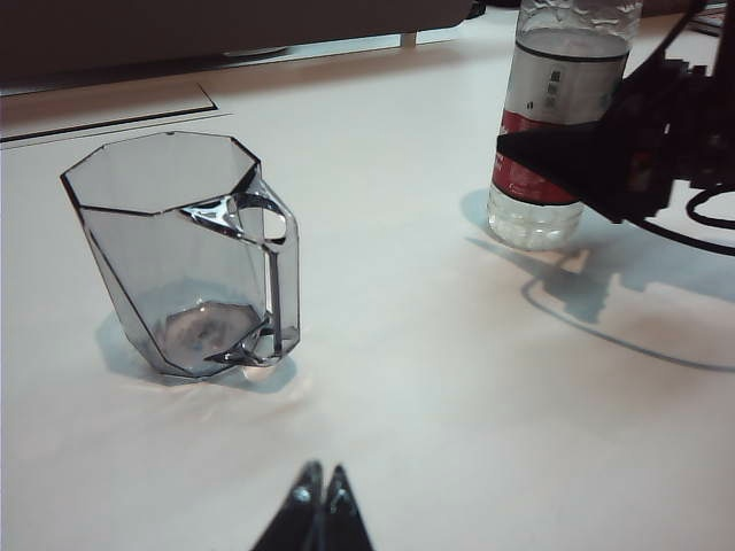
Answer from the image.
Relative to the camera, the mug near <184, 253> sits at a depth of 0.222 meters.
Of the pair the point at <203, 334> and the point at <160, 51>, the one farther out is the point at <160, 51>.
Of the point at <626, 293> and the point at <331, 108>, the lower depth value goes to the point at <626, 293>.
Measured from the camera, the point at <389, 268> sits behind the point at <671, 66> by 0.085 meters.
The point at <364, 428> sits 0.251 meters from the camera.
